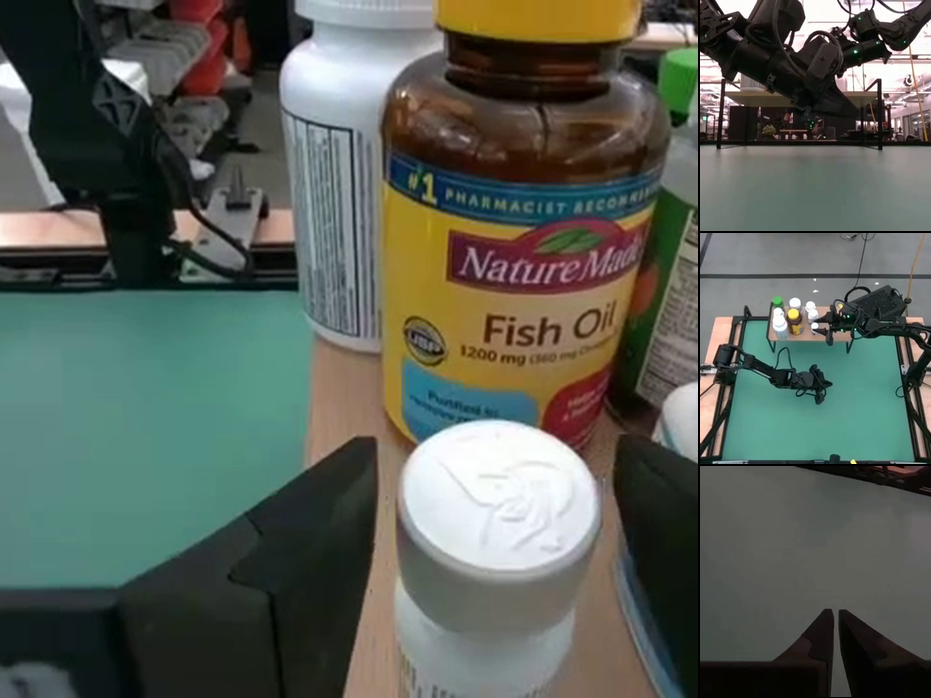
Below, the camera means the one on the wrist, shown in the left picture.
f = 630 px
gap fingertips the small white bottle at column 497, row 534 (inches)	0.8
